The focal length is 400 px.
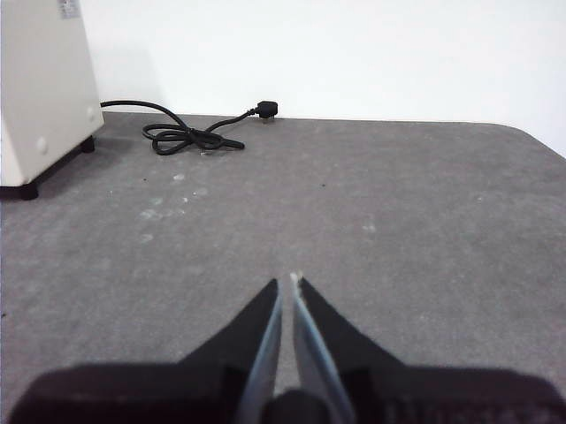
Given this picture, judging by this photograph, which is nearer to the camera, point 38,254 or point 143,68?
point 38,254

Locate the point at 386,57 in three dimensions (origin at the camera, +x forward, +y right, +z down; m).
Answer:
(0.696, 0.167, -0.266)

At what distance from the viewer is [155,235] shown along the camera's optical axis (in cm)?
39.4

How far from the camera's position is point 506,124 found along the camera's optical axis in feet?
2.48

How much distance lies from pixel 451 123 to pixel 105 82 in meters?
0.64

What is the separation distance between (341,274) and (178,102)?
532mm

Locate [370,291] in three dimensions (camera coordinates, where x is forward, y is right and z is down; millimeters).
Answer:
(334, 68, 68)

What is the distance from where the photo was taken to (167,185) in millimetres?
488

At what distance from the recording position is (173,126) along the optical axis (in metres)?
0.60

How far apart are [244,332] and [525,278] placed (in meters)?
0.35

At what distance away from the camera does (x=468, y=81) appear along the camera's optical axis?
714 mm

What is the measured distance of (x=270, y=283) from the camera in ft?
0.42

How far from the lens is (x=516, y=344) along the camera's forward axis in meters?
0.29

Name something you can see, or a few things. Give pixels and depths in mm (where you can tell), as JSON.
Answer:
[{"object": "cord", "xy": [190, 132]}, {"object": "oven", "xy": [40, 87], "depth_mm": 432}]

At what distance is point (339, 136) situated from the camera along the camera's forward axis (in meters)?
0.67

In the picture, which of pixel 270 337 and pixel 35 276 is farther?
pixel 35 276
